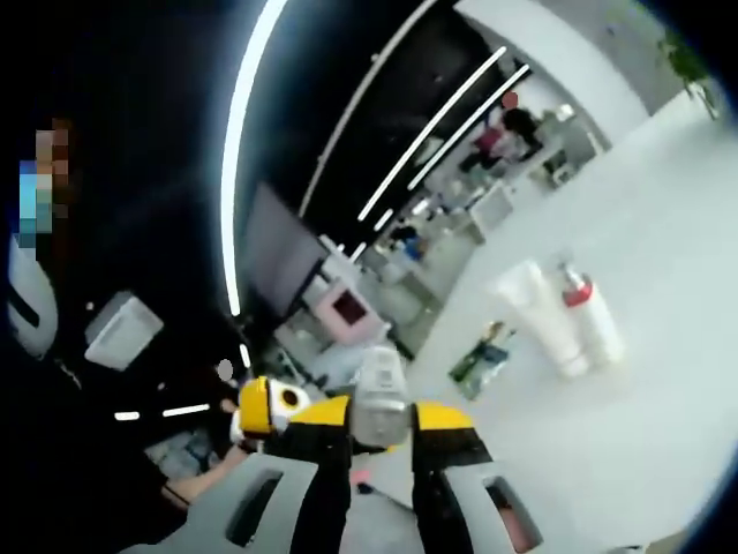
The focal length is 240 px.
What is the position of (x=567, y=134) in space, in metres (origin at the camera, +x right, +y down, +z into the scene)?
(1.577, -1.323, 1.327)

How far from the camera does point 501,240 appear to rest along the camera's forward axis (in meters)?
1.012

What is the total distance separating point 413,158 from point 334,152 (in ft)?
6.029

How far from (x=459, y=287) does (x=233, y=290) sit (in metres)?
3.561

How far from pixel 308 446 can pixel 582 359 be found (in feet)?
1.102

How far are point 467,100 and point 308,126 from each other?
3.256m

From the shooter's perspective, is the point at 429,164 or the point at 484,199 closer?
the point at 484,199

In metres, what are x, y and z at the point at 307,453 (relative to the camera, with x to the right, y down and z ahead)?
(-0.024, 0.052, 0.062)

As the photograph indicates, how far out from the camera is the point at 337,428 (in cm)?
7.9

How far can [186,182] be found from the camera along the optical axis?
1.596 meters

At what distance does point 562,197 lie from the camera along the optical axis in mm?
716

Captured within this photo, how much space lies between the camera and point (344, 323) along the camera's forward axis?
96.5 centimetres

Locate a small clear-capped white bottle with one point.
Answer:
(381, 391)

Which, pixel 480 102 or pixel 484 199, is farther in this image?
pixel 480 102

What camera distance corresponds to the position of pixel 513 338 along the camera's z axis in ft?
1.446

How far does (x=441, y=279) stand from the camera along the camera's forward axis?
3102 millimetres

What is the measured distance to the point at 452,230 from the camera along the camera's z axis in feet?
8.901

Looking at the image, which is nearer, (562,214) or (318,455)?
(318,455)
